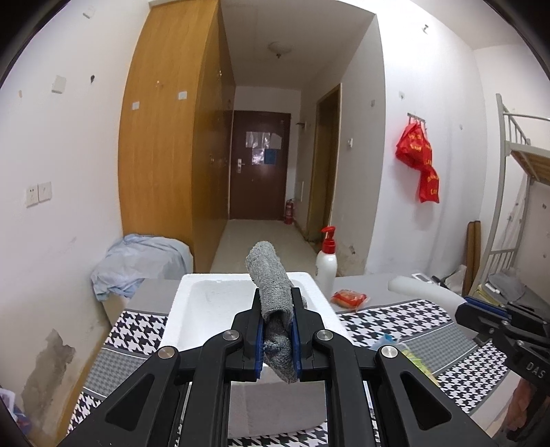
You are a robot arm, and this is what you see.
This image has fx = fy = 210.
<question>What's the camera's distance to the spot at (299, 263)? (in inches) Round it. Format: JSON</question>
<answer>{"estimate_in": 94}</answer>
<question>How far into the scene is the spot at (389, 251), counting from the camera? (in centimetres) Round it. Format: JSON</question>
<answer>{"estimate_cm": 149}</answer>
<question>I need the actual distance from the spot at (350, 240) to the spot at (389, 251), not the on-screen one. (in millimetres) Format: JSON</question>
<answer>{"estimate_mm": 387}</answer>
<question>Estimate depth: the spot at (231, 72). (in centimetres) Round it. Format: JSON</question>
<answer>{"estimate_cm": 239}</answer>
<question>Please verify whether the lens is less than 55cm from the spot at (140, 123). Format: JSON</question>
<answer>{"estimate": false}</answer>
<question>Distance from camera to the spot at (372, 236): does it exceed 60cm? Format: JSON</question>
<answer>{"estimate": true}</answer>
